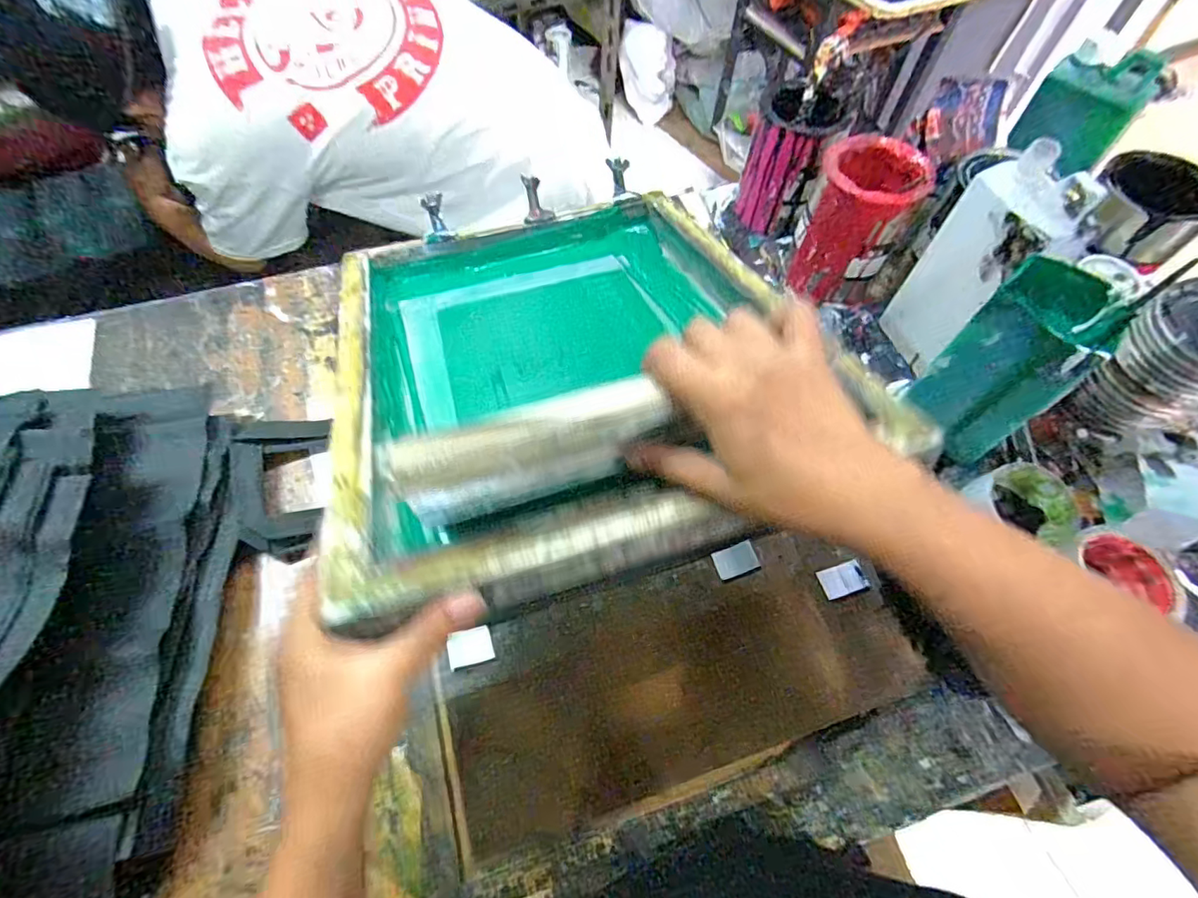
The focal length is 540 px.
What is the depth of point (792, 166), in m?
0.648
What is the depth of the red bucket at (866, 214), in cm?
62.9
